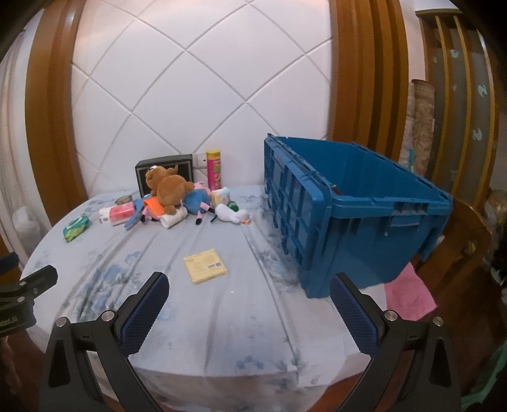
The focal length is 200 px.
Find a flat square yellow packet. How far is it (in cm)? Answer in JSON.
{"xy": [205, 264], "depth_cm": 52.7}
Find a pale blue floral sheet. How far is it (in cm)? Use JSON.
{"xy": [221, 317], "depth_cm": 40.0}
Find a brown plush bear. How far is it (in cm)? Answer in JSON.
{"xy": [169, 188], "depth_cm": 65.1}
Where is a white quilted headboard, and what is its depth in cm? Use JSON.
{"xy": [190, 79], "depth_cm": 74.2}
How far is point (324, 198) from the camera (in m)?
0.278
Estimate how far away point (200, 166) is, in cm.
98.3
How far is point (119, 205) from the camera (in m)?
0.710
